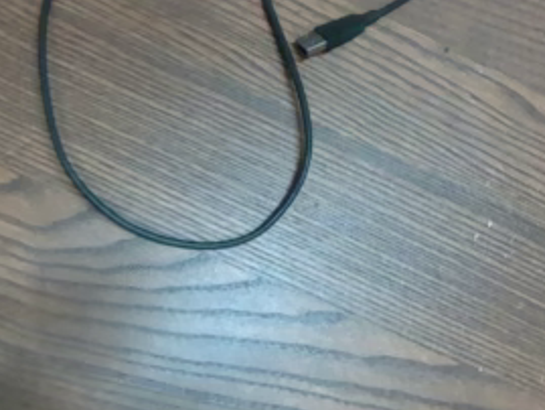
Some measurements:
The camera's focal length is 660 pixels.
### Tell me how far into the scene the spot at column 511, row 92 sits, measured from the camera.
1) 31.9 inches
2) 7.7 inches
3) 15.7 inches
3)

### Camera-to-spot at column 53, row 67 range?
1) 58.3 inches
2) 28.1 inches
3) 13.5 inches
3)

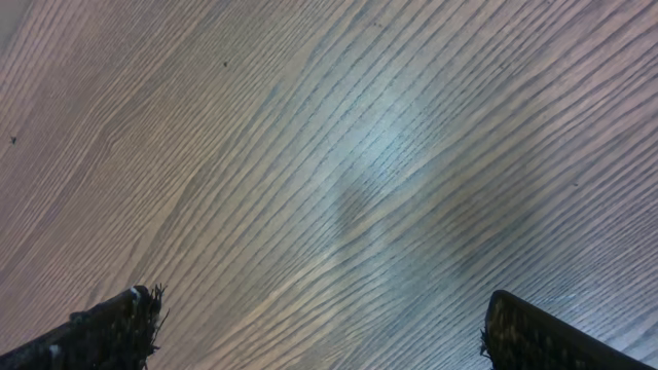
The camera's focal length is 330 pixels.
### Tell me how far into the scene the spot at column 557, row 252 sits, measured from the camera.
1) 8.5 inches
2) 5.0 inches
1)

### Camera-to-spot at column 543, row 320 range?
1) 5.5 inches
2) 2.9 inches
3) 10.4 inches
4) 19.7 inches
2)

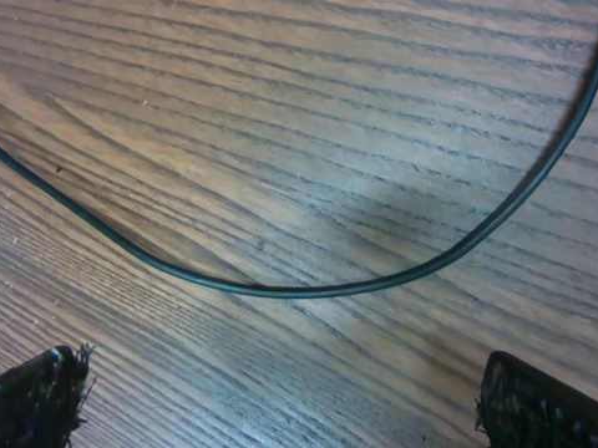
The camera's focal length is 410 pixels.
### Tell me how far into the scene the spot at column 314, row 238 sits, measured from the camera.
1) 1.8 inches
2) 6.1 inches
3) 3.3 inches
2)

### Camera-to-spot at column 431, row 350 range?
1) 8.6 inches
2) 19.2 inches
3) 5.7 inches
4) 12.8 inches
3)

